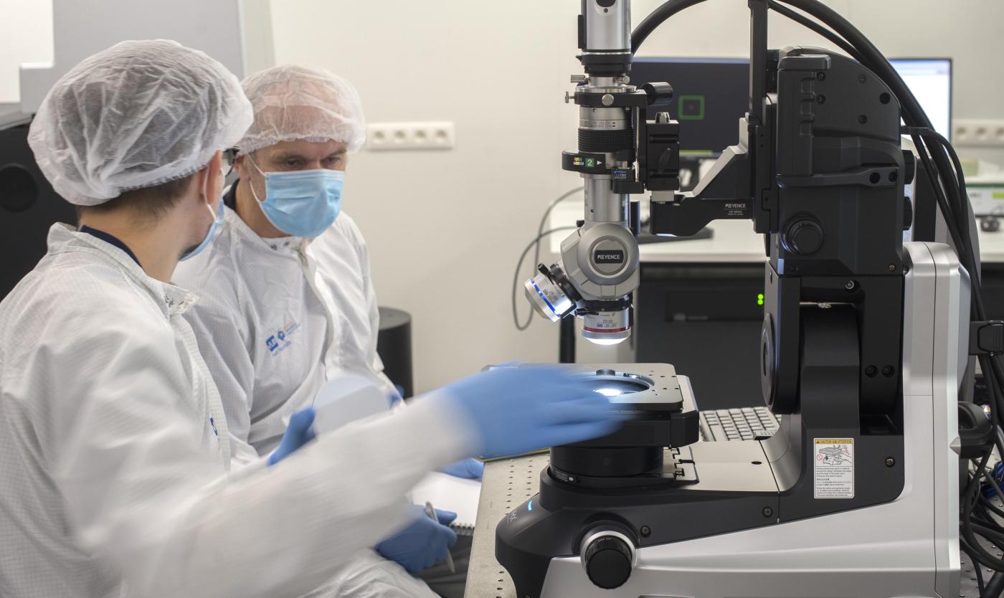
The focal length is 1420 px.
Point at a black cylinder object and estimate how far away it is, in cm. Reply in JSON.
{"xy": [607, 460], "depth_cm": 149.4}
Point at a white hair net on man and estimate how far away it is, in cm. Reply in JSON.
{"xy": [135, 120], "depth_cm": 158.7}
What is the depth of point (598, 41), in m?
1.484
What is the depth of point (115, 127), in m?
1.582
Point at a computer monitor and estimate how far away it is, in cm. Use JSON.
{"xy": [730, 97], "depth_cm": 280.0}
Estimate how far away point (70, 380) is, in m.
1.406
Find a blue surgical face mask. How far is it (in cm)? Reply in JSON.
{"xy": [301, 200], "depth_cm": 212.7}
